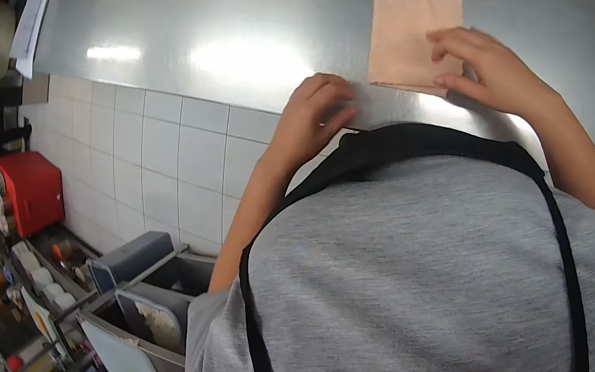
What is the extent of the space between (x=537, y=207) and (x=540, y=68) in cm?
53.8

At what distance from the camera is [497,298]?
5.16 inches

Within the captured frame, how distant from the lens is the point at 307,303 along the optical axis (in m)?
0.176

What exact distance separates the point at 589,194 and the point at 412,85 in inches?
10.46

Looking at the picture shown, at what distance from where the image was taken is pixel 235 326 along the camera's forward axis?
188mm

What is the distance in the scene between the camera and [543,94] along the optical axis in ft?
0.695

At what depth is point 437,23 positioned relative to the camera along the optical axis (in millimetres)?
339

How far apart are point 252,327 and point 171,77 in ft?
4.863

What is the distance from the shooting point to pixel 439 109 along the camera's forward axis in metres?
0.390

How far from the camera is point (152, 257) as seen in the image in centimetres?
139.4

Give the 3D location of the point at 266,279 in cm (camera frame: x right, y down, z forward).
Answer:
(-2.2, 6.1, 19.5)

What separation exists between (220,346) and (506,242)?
0.194 meters

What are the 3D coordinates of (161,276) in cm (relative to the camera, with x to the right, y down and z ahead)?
(-71.0, 46.9, 141.7)

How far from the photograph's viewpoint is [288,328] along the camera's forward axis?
17.2 centimetres

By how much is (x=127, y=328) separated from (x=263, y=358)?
138.0cm

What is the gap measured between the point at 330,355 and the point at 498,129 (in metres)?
0.364

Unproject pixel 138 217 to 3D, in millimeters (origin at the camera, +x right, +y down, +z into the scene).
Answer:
(-1065, 230, 1837)

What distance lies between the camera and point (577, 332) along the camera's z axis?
96mm
